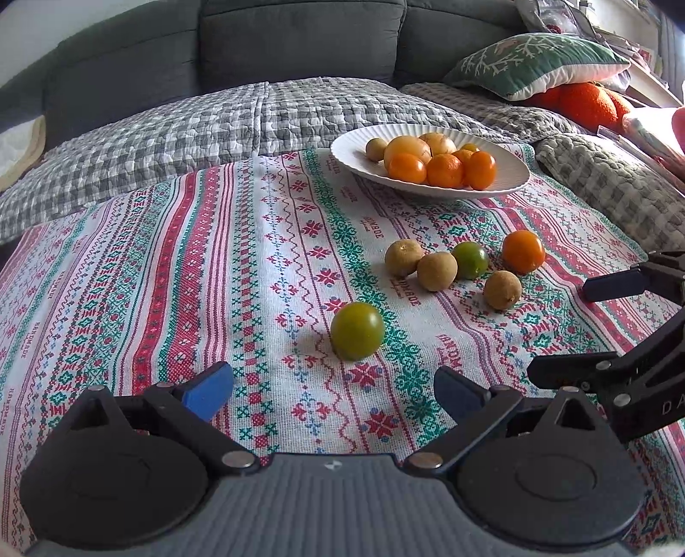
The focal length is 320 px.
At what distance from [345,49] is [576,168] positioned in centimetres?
67.1

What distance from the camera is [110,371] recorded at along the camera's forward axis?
0.155 meters

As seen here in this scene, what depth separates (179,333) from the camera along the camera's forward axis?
0.595 feet

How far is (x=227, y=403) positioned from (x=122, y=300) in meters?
0.131

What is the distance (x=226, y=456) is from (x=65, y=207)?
0.486 m

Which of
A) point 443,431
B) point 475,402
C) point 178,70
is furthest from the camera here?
point 178,70

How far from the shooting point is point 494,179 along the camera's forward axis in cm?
28.2

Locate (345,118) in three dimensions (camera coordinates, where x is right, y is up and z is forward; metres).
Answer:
(0.017, 0.236, 0.387)

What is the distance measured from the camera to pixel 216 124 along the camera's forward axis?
36.2cm

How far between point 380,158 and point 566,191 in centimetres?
24.9

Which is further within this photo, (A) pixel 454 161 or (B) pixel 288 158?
(B) pixel 288 158

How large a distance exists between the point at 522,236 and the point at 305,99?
0.400 meters

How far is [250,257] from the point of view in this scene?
0.736 ft

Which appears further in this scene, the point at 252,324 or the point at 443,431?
the point at 252,324

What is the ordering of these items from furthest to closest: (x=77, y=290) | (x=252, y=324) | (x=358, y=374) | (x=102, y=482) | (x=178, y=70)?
(x=178, y=70) > (x=77, y=290) > (x=252, y=324) > (x=358, y=374) > (x=102, y=482)

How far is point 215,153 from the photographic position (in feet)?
1.176

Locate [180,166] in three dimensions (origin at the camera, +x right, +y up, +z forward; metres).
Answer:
(-0.195, 0.163, 0.353)

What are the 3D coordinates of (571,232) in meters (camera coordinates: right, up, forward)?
(0.240, 0.061, 0.251)

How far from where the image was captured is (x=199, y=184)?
33.0 centimetres

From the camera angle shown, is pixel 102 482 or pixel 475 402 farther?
pixel 475 402

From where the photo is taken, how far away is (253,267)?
215 mm

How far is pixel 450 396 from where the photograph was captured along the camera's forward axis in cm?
11.6

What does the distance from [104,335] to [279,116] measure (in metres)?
0.351
